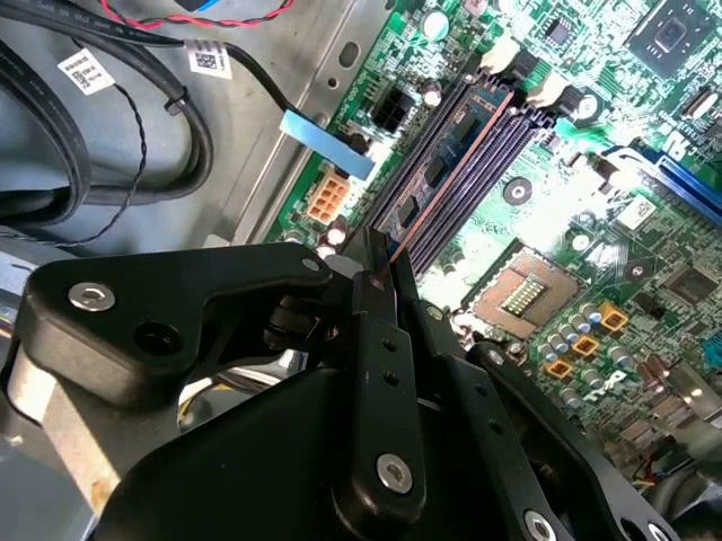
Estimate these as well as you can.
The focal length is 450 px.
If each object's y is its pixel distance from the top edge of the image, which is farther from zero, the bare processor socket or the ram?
The bare processor socket.

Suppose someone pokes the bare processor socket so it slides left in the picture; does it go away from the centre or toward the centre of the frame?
Toward the centre.

